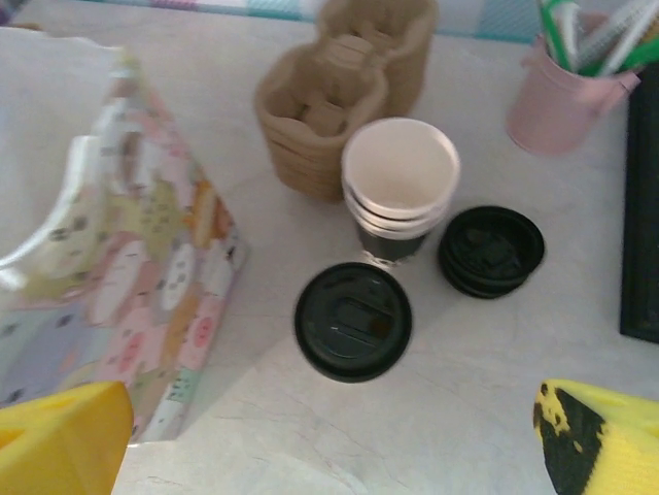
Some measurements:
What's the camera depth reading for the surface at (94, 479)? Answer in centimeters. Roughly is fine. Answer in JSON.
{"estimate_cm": 8}
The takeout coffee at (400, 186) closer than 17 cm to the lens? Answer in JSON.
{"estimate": false}
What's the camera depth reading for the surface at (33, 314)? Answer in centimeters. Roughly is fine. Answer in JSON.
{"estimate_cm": 17}
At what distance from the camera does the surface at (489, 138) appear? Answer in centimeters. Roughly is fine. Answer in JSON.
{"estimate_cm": 49}
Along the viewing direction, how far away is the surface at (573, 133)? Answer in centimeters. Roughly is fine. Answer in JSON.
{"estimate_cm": 44}
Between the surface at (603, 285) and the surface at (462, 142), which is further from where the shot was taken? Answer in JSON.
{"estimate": "surface at (462, 142)"}
